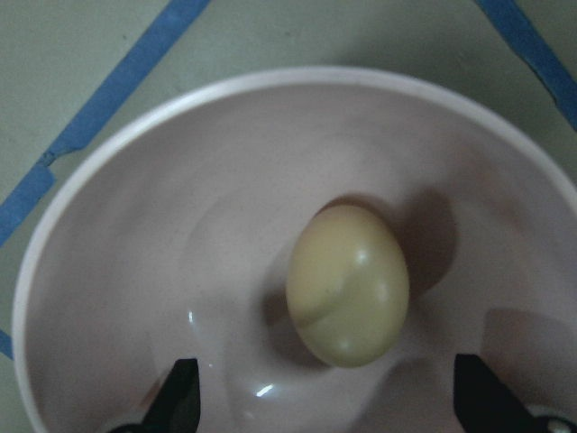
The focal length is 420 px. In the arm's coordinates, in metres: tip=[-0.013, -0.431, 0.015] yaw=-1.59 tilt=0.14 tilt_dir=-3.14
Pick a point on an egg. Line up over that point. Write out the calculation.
Egg: at (347, 280)
Spot straight below the gripper: (321, 349)
Gap right in the picture ≈ 0.007 m
Gap up in the picture ≈ 0.042 m
Picture right, in the arm's axes = (cos(yaw), sin(yaw)) = (cos(-1.59), sin(-1.59)) = (-0.019, -1.000)
Picture up, in the arm's axes = (-sin(yaw), cos(yaw)) = (1.000, -0.019)
Move = gap right × picture right + gap up × picture up = 0.007 × (-0.019, -1.000) + 0.042 × (1.000, -0.019) = (0.042, -0.008) m
New position = tip + move = (-0.013, -0.431) + (0.042, -0.008) = (0.029, -0.439) m
Distance to move = √(0.042² + (-0.008)²) = 0.043 m
Lined up to begin with (within 0.02 m)? 0.043 ≥ 0.02, so no
